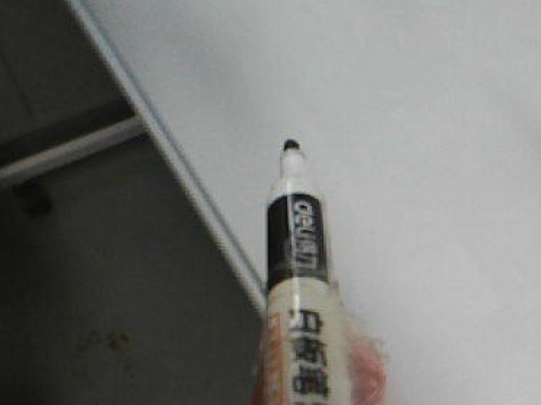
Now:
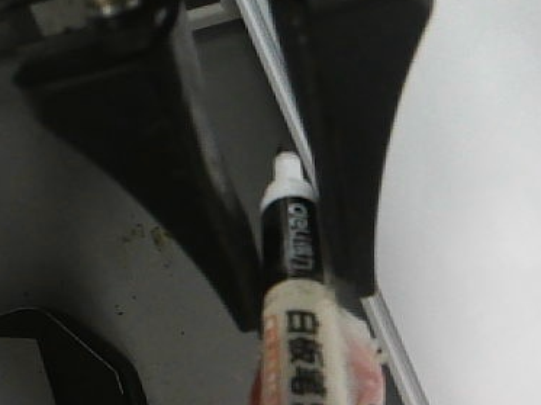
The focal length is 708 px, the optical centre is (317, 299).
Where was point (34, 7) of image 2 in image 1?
moved
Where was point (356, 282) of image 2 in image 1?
moved
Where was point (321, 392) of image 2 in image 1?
moved
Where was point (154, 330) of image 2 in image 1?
out of view
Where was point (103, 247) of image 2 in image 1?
[61, 358]
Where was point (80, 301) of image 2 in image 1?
out of view
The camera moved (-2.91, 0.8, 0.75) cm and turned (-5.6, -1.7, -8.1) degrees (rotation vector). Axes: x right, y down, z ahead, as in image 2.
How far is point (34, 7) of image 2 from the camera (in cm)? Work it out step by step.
Same point in image 1: it moved, so can't triangulate
Estimated depth: about 11.4 cm
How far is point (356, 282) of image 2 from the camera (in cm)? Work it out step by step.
Same point in image 1: it moved, so can't triangulate
Estimated depth: about 16.3 cm
